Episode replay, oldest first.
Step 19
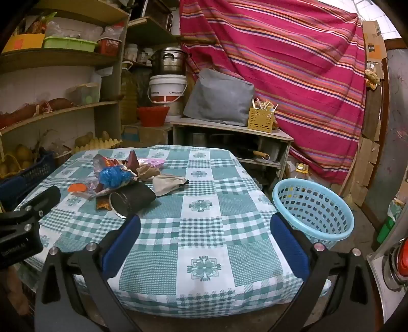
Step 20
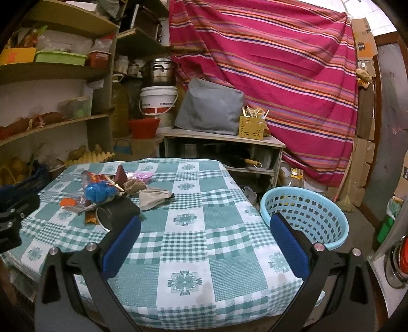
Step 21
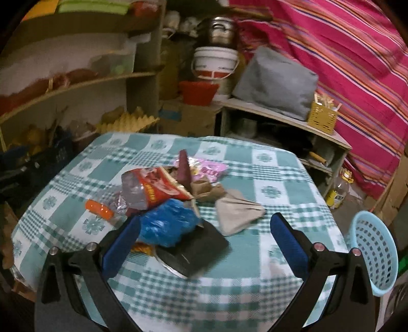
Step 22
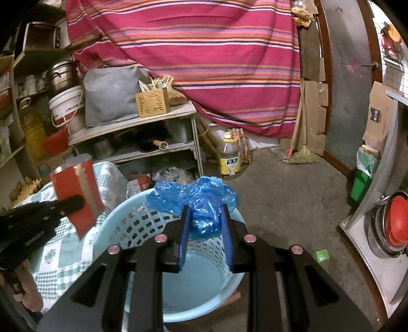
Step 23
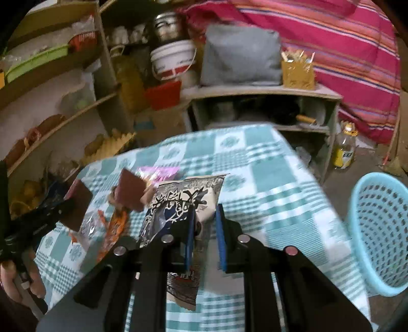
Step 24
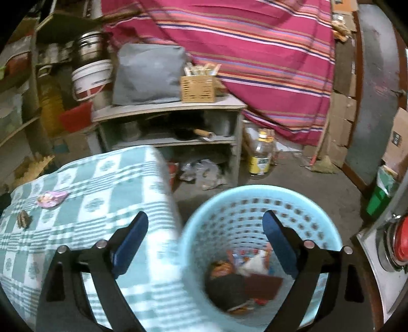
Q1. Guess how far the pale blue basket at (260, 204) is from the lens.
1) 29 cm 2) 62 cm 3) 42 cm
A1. 1

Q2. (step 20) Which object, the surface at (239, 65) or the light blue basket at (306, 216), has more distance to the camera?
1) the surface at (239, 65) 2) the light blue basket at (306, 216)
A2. 1

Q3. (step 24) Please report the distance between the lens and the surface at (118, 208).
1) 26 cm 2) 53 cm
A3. 1

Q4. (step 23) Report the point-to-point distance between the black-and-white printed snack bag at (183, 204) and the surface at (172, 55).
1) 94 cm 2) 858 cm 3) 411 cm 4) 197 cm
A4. 1

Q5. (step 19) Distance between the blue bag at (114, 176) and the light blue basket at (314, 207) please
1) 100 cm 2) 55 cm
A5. 2

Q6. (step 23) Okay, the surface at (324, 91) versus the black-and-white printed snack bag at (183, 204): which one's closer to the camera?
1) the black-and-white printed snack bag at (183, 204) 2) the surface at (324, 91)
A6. 1

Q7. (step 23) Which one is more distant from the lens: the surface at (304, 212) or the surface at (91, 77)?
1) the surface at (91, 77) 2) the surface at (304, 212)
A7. 1

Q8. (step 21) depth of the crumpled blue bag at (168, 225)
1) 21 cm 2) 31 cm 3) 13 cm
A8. 3

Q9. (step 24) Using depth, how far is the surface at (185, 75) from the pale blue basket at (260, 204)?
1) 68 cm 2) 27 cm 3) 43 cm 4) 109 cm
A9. 1

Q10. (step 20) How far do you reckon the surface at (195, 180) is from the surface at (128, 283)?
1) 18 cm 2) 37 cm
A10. 2

